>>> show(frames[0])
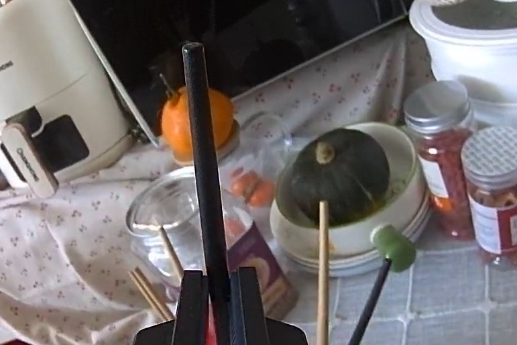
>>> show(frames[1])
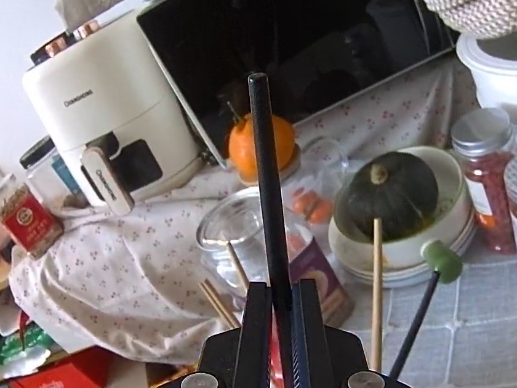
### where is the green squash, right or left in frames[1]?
right

